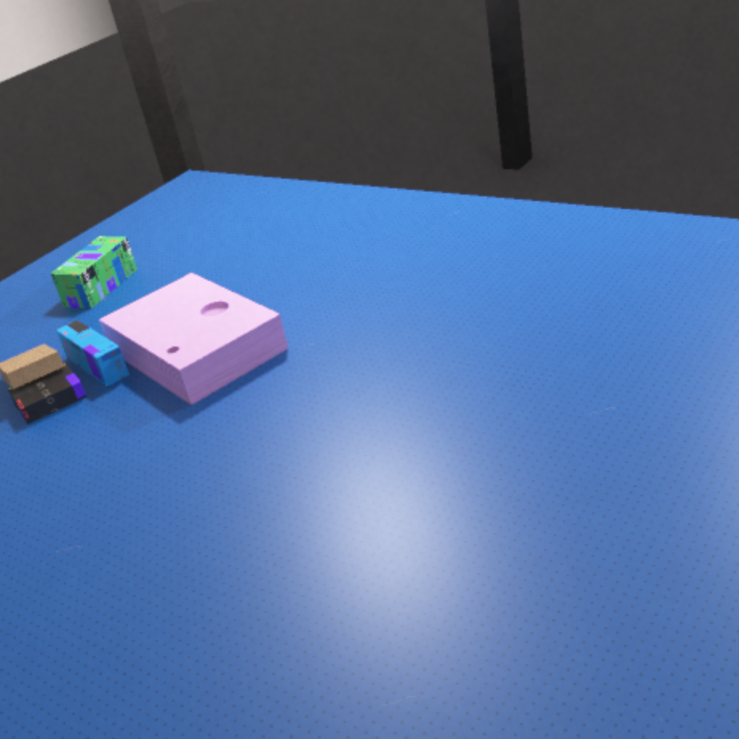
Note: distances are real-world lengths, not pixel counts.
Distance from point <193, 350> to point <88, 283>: 30.9 centimeters
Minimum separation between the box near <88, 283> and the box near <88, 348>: 10.8 centimeters
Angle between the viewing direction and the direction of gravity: 58 deg
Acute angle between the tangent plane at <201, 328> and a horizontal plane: 0 deg
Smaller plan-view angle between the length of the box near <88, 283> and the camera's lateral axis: 67 deg
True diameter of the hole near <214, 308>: 3.5 centimeters
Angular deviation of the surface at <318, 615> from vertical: 90 deg
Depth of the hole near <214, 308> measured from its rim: 0.8 centimeters
